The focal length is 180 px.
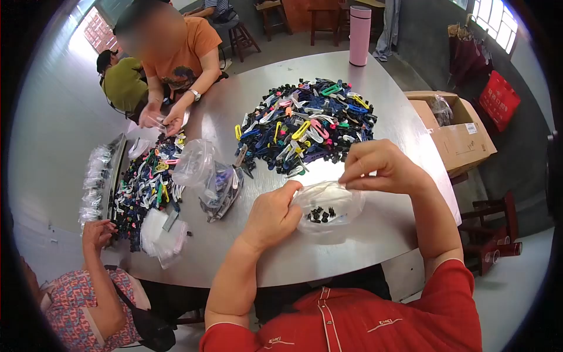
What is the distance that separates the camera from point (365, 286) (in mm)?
460

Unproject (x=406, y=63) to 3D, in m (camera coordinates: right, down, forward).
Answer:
(1.384, -1.318, 1.409)

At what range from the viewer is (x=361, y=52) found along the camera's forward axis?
1.503 ft

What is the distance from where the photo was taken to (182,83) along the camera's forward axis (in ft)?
2.14

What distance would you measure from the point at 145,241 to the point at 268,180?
41.5 centimetres

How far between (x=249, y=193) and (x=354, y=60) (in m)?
0.55

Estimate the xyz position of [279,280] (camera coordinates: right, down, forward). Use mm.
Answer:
(-15, 244, 381)

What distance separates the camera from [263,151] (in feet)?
1.41

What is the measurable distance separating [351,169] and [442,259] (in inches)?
10.80

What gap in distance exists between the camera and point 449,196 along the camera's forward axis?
318mm

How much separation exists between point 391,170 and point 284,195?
0.542 feet

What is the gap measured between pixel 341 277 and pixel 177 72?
1.00 meters

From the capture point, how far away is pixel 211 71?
1.849ft

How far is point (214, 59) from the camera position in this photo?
556 mm

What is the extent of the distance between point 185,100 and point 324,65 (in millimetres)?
490

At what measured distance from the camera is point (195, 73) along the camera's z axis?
591 mm

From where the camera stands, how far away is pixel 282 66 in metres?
0.56

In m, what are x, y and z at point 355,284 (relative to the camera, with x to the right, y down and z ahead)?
(0.222, 0.340, 0.472)
